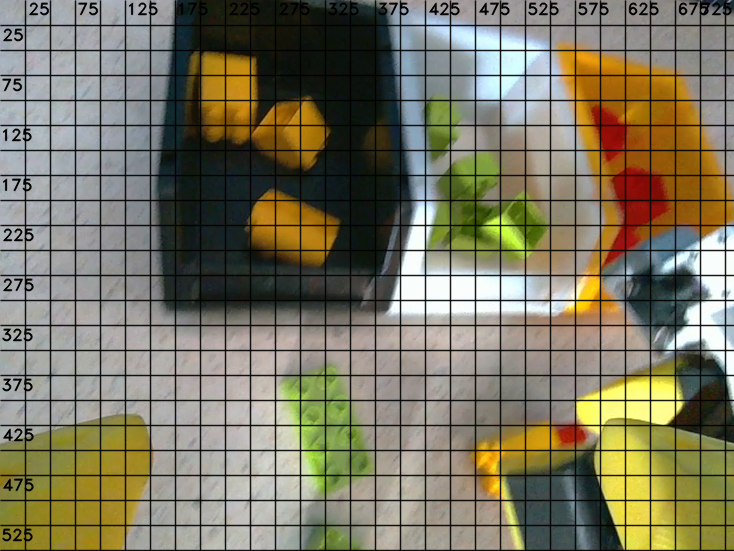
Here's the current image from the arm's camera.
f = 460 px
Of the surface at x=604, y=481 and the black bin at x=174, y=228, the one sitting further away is the black bin at x=174, y=228.
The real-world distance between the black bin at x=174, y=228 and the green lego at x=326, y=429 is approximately 129 mm.
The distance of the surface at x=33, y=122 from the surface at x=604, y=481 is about 329 mm.
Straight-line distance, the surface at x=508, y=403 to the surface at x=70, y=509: 266 mm.
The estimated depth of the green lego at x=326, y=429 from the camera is 244 mm.
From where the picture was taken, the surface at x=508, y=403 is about 293 mm away.
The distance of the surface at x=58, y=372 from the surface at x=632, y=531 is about 249 mm.
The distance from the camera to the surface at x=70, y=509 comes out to 71 mm.
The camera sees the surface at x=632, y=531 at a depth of 82 mm.
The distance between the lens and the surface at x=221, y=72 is 273 mm.
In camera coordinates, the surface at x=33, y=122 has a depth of 265 mm.
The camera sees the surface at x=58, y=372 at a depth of 226 mm.
